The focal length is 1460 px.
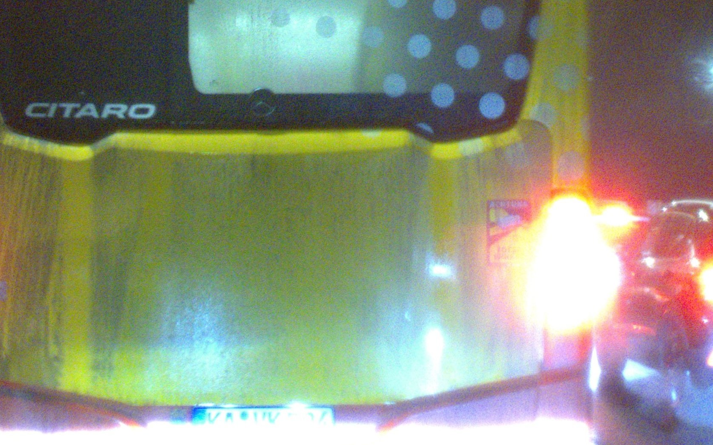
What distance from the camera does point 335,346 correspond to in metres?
5.37

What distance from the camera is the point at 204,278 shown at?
17.7 ft

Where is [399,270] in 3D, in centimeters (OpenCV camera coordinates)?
(16, 17, 535)

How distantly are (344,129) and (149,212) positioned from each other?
778mm

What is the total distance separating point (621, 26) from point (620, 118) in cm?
35

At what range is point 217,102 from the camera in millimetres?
5351

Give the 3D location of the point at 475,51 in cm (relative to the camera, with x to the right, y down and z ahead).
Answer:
(43, -62, 535)

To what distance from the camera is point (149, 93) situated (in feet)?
17.6

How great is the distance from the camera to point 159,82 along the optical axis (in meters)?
5.36

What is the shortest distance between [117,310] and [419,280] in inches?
43.9

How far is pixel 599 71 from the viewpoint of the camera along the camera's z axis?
5430 millimetres

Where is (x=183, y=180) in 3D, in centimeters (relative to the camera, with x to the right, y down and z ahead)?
(-64, -15, 536)

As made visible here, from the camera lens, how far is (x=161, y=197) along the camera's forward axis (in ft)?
17.7

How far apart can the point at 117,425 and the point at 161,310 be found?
0.46m

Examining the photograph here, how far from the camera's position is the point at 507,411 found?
17.7ft

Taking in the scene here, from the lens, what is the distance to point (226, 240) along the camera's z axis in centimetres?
537

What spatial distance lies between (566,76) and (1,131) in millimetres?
2094

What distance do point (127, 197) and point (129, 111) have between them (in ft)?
1.02
